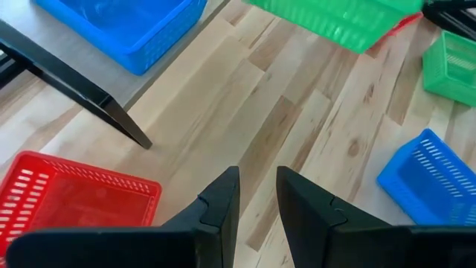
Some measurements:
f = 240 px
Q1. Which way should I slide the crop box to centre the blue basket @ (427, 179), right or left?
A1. right

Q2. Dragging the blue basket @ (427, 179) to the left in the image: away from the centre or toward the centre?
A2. toward the centre

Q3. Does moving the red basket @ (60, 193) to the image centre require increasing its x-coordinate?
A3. yes

